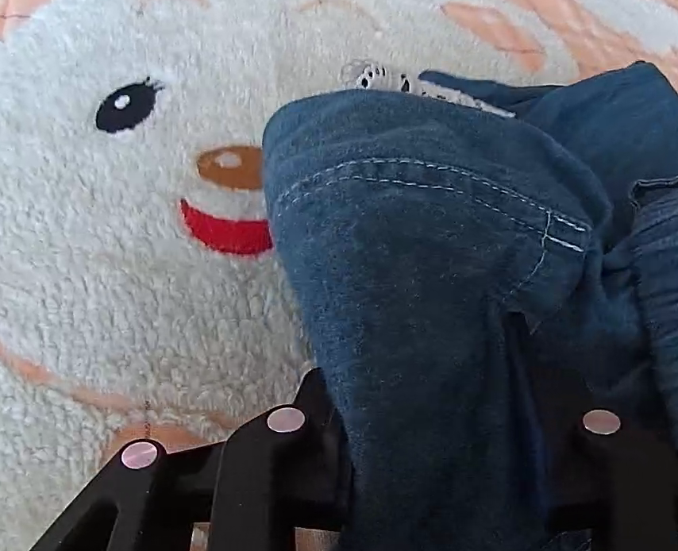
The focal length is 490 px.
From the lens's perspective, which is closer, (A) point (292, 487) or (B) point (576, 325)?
(A) point (292, 487)

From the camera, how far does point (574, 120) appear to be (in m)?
0.158

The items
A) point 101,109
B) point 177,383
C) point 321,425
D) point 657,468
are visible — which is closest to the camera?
point 657,468

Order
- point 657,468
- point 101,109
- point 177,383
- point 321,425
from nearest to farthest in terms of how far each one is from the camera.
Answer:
point 657,468 < point 321,425 < point 177,383 < point 101,109

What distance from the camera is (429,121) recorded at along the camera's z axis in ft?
0.386

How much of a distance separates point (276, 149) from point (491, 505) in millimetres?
102

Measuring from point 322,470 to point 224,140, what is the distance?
143 mm

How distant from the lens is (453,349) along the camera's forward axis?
0.306 ft

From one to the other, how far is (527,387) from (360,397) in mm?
31

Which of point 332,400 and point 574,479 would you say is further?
point 332,400

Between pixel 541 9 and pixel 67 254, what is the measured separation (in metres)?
0.309

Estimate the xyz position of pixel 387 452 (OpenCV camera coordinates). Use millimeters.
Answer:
(7, 32, 84)

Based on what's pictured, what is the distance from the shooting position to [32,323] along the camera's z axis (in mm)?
136

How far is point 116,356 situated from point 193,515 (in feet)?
0.247

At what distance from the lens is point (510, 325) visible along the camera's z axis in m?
0.096

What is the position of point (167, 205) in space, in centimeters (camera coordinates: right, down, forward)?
(-6.2, -2.3, 16.6)

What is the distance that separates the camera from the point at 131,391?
0.133 m

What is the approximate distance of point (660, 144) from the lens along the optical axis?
136 millimetres

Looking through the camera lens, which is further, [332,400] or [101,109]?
[101,109]

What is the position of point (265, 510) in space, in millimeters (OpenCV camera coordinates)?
(-12, 34, 64)

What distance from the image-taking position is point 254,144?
187 mm

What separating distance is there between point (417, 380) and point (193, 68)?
177 mm

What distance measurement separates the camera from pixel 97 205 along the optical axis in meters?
0.160
